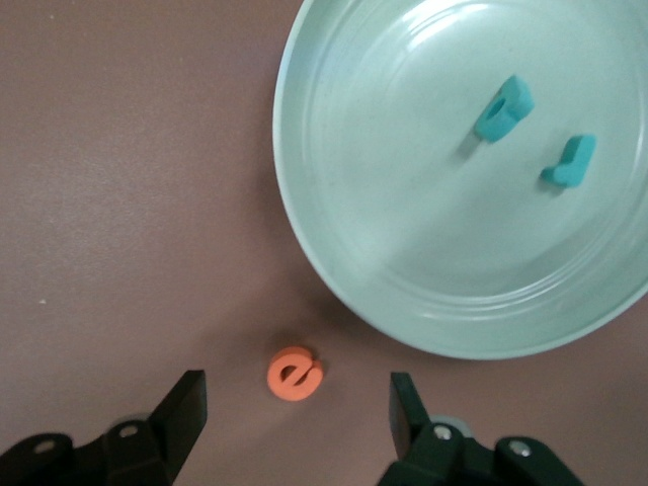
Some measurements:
Is the point at x=523, y=468 or is the point at x=505, y=341 the farther one from the camera? Use a full sentence.
For the point at x=523, y=468 versus the point at x=505, y=341, the deeper object is the point at x=505, y=341.
camera to the green plate @ x=385, y=273 distance pls
Use a full sentence.
From where the picture was taken, the green plate @ x=385, y=273 is about 186 mm away.
Compute the depth of the point at x=304, y=296 in camera coordinates. Use a full sentence.
In camera coordinates, the point at x=304, y=296 has a depth of 194 mm.
How far from the camera would you say the point at x=489, y=310 is? Use a full sentence.
From where the picture was taken, the point at x=489, y=310 is about 193 mm away.
